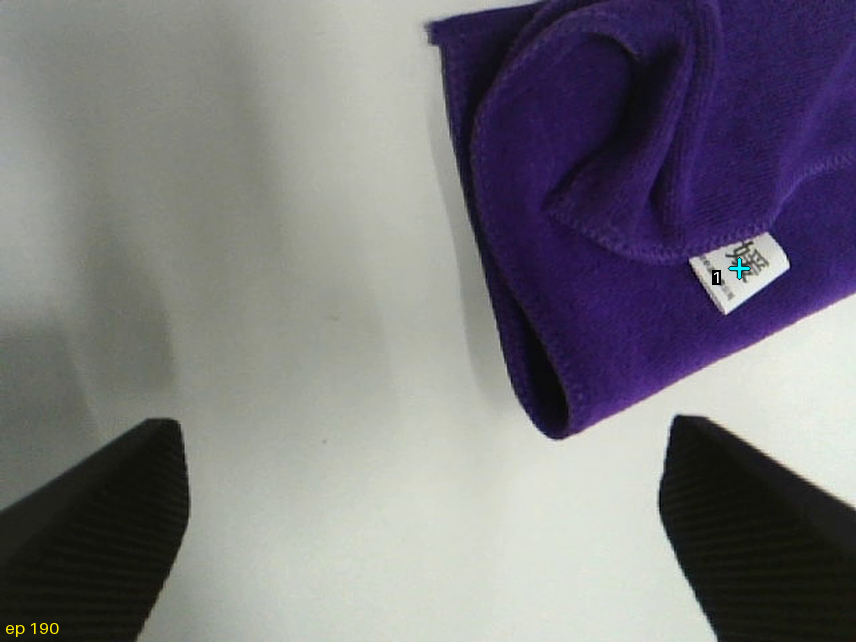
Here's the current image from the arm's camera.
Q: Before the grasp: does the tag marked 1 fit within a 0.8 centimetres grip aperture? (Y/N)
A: N
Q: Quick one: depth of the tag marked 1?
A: About 22.1 centimetres
